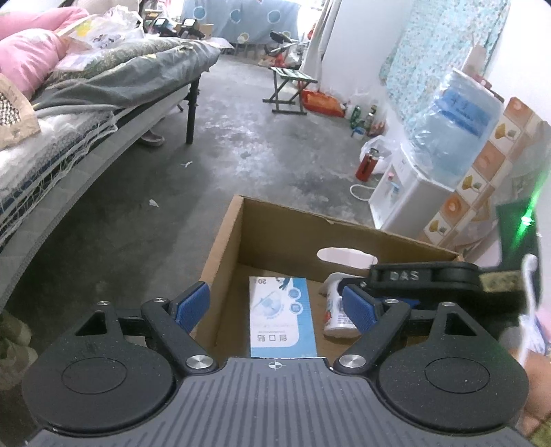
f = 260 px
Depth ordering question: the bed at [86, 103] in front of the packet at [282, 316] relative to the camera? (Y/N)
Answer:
N.
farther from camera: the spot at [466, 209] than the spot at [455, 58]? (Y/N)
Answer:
N.
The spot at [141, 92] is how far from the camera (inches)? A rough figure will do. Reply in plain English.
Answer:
The camera is 19 inches from the spot at [141, 92].
